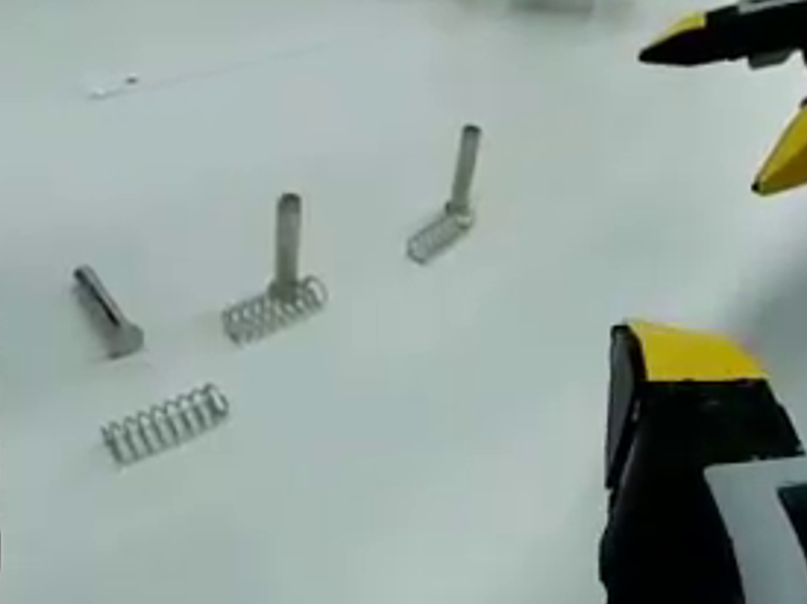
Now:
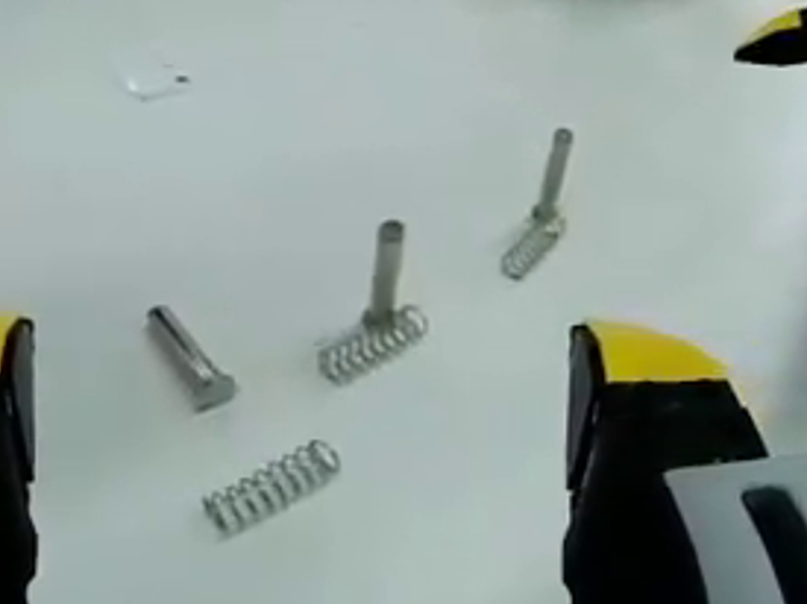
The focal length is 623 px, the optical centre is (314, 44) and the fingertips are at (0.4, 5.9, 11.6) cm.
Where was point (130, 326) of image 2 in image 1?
[57, 286]
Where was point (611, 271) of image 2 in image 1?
[518, 260]
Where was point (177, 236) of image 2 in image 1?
[110, 213]
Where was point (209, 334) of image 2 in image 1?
[127, 295]
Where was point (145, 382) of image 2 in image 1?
[64, 331]
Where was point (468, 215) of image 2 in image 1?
[382, 205]
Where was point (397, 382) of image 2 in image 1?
[296, 344]
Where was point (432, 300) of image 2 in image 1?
[334, 275]
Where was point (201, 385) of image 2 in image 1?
[114, 337]
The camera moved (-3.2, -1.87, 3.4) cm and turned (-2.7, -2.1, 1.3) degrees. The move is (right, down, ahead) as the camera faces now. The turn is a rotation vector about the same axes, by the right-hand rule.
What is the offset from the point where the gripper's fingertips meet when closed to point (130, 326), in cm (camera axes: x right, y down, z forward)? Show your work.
Same point in image 1: (57, 286)
Lens distortion: large, but it has little effect on this depth
With the camera's turn undone = (57, 286) rotated by (2.7, 2.1, -1.3) degrees = (92, 255)
Parallax in y = 255 − 326 = -71 px
Pixels from centre = 255 − 44 = 211 px
Depth = (focal length × move down − pixels from centre × move ahead) ÷ parallax = (623 × (-1.87) − 211 × 3.4) ÷ (-71) = (-1165.01 − 717.4) ÷ (-71) = -1882.41 ÷ (-71) = 26.5 cm
Right of the camera ≈ -8.8 cm
Down from the camera ≈ 13.4 cm
From the fingertips = (right, down, depth) − fingertips = (-8.8, 13.4, 26.5) − (0.4, 5.9, 11.6) = (-9.2, 7.5, 14.9) cm
Between the fingers? no
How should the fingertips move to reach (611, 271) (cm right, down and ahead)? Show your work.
Same point in image 1: (518, 260)
Lens distortion: too large to triangulate
Depth by eye ≈ 29.7 cm
Right of the camera ≈ 16.3 cm
Down from the camera ≈ 12.4 cm
From the fingertips = (right, down, depth) − fingertips = (16.3, 12.4, 29.7) − (0.4, 5.9, 11.6) = (15.9, 6.5, 18.1) cm
Between the fingers? no
